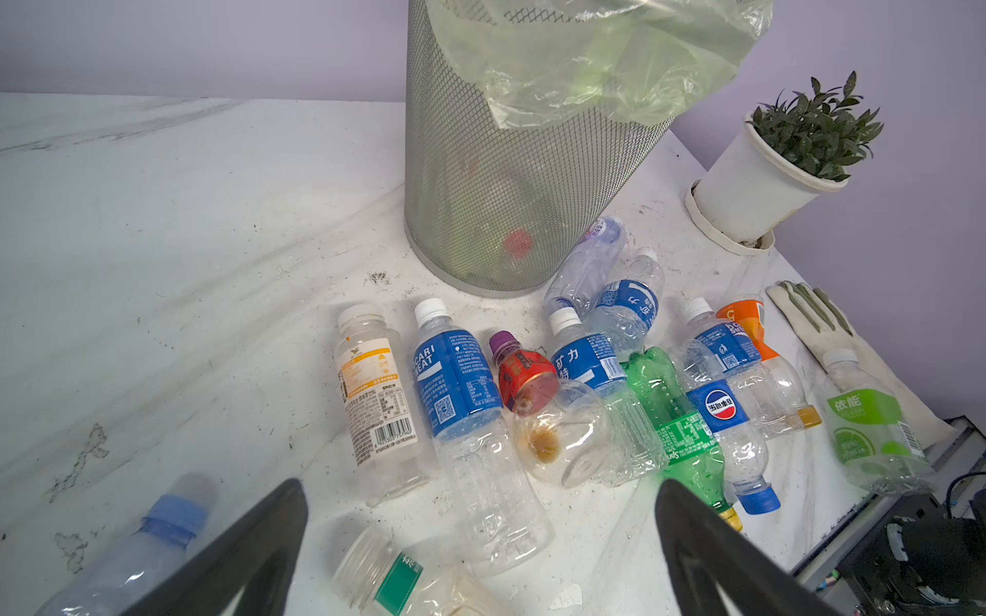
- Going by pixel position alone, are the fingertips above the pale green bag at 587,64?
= no
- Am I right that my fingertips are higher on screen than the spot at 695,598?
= yes
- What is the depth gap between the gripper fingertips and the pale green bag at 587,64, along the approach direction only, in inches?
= 6.0
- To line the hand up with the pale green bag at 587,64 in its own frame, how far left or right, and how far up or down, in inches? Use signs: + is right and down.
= [2.2, -4.4]
